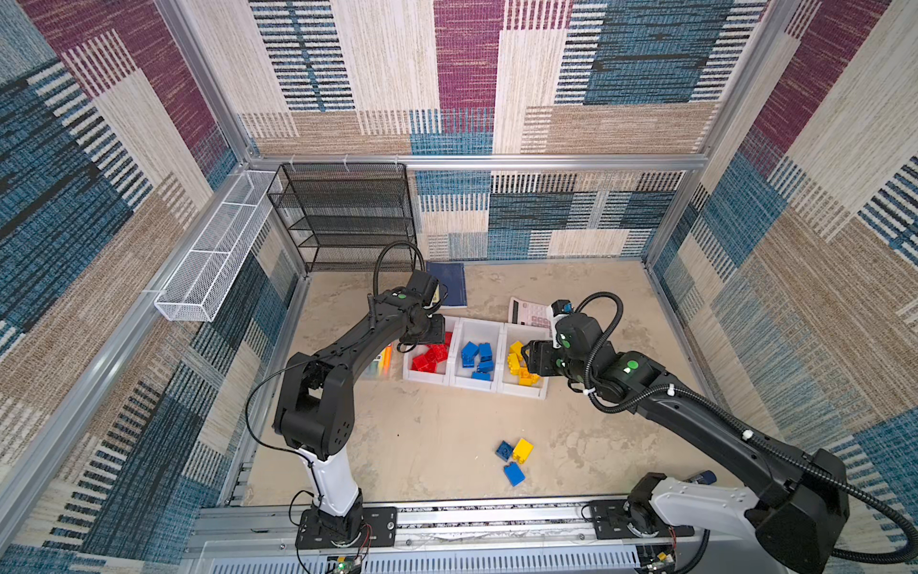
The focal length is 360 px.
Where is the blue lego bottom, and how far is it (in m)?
(513, 472), 0.823 m
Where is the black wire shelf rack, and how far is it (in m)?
(343, 216), 1.112 m
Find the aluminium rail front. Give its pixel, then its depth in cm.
(540, 536), 74.1 cm
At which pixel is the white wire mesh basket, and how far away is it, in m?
(195, 287), 0.719 m
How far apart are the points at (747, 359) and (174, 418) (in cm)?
124.6
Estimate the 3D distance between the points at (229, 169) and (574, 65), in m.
0.853
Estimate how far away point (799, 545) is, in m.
0.410
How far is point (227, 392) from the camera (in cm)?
86.6
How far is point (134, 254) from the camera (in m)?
0.630
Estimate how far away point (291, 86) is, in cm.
81.8
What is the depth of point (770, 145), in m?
0.770
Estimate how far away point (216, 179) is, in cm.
84.9
